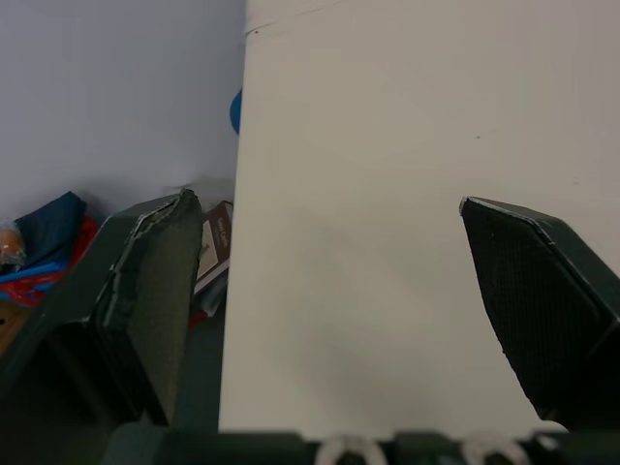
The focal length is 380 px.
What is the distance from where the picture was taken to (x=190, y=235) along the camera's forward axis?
0.090m

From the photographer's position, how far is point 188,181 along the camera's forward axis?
87.4 centimetres

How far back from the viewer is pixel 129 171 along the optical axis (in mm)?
845

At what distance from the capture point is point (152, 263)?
65 mm

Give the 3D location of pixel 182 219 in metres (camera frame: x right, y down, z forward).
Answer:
(-0.028, -0.003, 0.084)

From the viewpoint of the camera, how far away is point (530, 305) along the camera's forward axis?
71 mm

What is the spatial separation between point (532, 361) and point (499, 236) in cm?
2.6

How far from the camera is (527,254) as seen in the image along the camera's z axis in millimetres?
71

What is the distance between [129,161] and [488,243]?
87.9 centimetres

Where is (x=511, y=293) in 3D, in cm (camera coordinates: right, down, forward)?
(4.1, 1.3, 7.7)

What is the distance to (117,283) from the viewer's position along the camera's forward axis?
0.190 ft

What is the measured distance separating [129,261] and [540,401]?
0.077 meters

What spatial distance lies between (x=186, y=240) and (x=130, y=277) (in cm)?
2.7

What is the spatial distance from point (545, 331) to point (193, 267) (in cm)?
7.5

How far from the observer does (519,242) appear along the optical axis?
0.073 metres

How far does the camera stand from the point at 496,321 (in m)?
0.084

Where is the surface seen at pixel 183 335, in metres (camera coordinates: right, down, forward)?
(-0.027, 0.022, 0.081)
